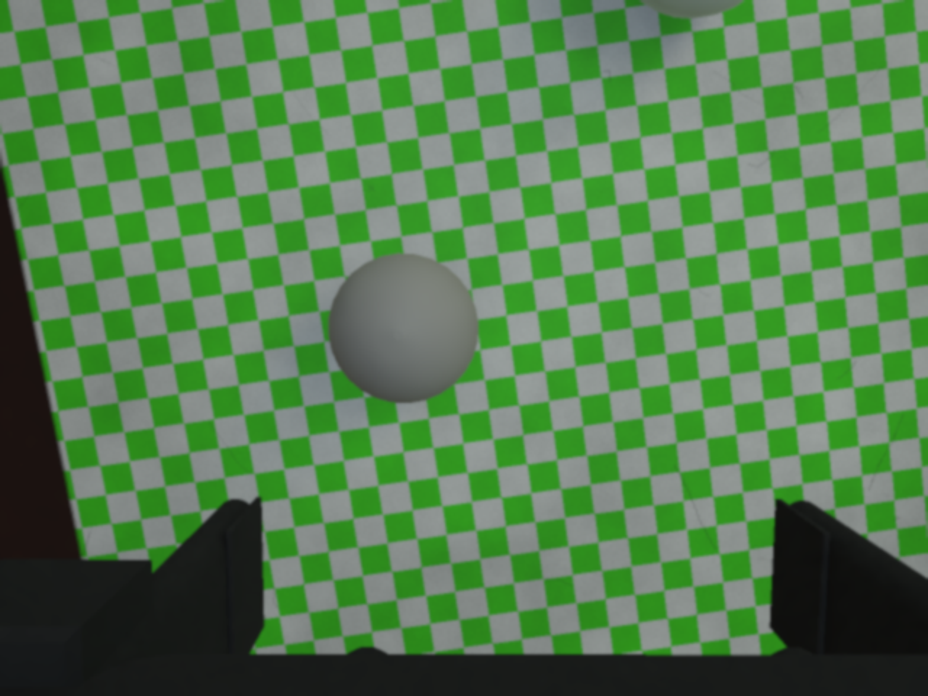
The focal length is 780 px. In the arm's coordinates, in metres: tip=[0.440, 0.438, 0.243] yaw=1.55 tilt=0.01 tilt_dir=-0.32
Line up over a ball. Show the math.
Ball: at (403, 328)
Where the gripper would land: (484, 391)
Gap right in the image: about -0.027 m
Gap up in the image: about 0.028 m
Image right, in the arm's axes = (cos(yaw), sin(yaw)) = (cos(1.55), sin(1.55)) = (0.021, 1.000)
Image up, in the arm's axes = (-sin(yaw), cos(yaw)) = (-1.000, 0.021)
Move = gap right * image right + gap up * image up = -0.027 * (0.021, 1.000) + 0.028 * (-1.000, 0.021) = (-0.029, -0.026) m
Target = tip + move = (0.440, 0.438) + (-0.029, -0.026) = (0.411, 0.412) m
Length of the move = sqrt((-0.029)^2 + (-0.026)^2) = 0.039 m
Lined up before the move (within 0.02 m)? 0.039 >= 0.02, so no
